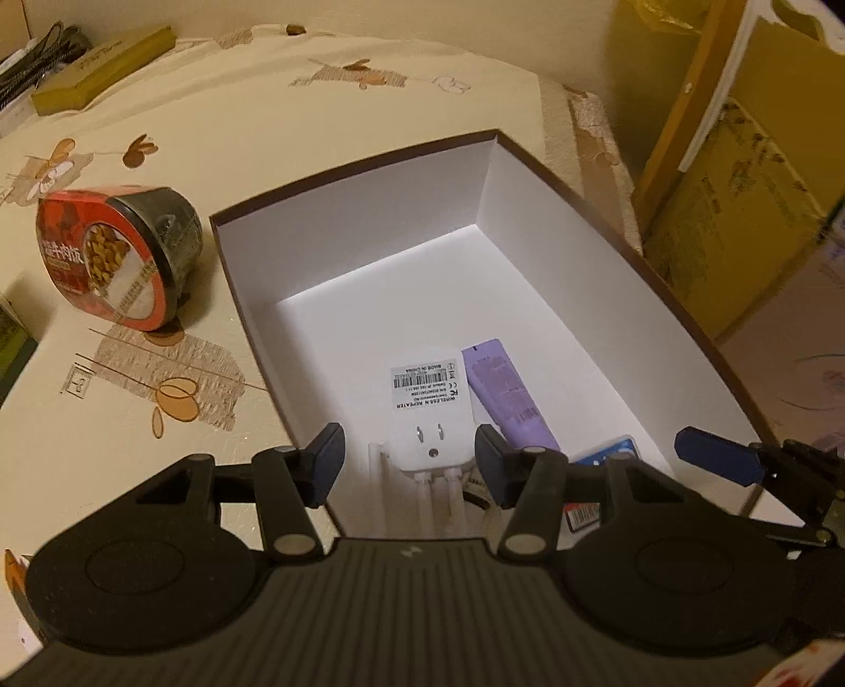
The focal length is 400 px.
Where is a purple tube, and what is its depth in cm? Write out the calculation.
Location: (506, 394)
Endpoints: (488, 413), (527, 391)
Span in pixels = √((527 − 488)² + (413 − 391)²) = 45 px
Real span ≈ 3.4 cm
Distance = focal length × real span ÷ span in pixels = 400 × 3.4 ÷ 45 = 30.2 cm
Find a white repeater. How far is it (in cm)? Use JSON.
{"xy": [431, 407], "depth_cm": 25.6}
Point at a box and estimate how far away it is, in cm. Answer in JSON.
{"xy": [534, 175], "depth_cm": 29.2}
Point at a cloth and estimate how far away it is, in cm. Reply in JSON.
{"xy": [263, 106], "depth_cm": 52.1}
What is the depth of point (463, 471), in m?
0.250
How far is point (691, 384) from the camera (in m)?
0.231
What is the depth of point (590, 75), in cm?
62.5
